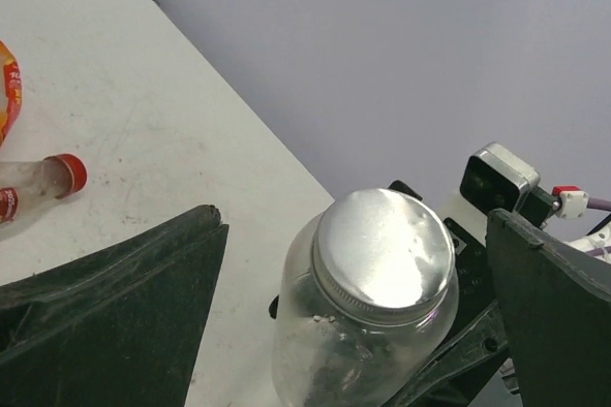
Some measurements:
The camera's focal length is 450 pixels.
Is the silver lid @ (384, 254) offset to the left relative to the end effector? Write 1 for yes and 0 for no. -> 0
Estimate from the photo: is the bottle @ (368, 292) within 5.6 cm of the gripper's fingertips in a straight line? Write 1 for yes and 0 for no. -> 1
